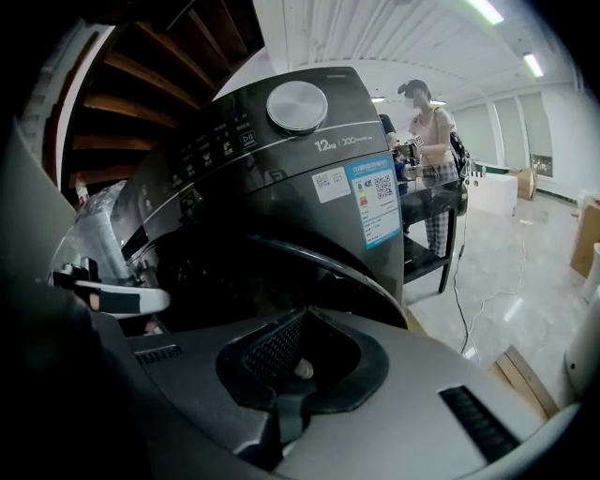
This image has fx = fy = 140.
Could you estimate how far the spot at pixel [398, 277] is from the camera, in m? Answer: Approximately 0.209 meters.
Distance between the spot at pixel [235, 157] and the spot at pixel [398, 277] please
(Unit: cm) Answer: Approximately 29.0 centimeters.
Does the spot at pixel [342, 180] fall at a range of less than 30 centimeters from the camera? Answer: Yes.
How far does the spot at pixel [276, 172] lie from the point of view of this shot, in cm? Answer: Approximately 14.3 centimeters.
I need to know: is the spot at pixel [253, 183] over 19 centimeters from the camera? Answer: No.
